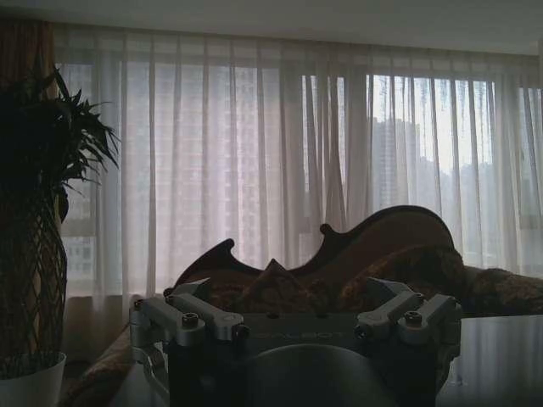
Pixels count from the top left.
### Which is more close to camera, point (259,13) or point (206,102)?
It's point (259,13).

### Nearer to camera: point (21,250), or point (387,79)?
Point (21,250).

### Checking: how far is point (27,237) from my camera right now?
1.53 m.

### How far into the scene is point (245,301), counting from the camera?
1.47 m, roughly.

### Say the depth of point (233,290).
I'd estimate 1.55 m.

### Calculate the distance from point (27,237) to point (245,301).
1.06 m or so.

